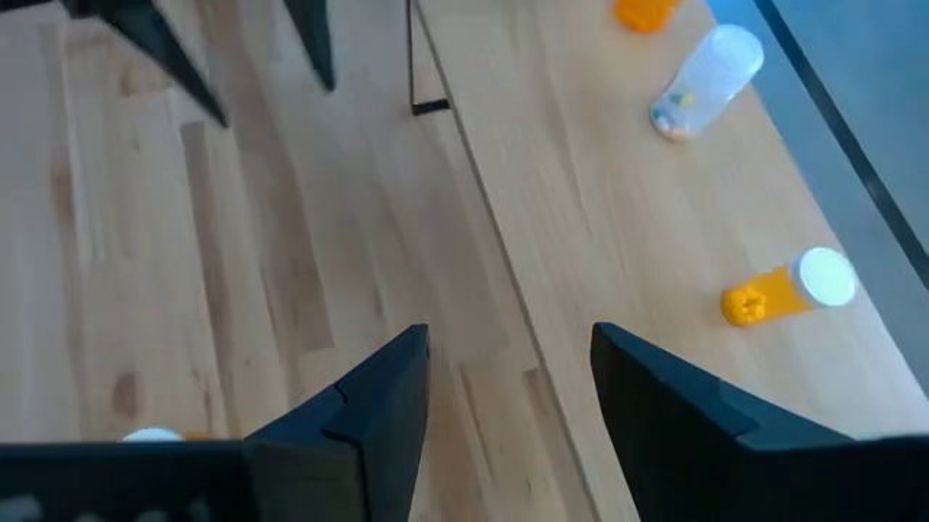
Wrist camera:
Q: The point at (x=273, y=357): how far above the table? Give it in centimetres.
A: approx. 0.0 cm
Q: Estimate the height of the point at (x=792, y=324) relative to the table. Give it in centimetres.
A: approx. 14.6 cm
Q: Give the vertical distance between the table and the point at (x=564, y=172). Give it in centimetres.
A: approx. 14.6 cm
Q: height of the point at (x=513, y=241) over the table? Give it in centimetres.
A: approx. 14.5 cm
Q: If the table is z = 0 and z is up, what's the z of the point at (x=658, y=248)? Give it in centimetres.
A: approx. 14.7 cm
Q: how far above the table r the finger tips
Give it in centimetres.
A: approx. 27.4 cm
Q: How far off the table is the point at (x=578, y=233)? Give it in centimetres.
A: approx. 14.6 cm
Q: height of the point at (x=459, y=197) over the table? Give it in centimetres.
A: approx. 0.0 cm
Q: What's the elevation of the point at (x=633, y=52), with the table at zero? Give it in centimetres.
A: approx. 15.0 cm
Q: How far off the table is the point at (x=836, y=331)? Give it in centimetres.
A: approx. 14.6 cm
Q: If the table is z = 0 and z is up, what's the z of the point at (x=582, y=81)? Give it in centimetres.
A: approx. 14.8 cm
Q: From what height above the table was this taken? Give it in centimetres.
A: approx. 38.2 cm
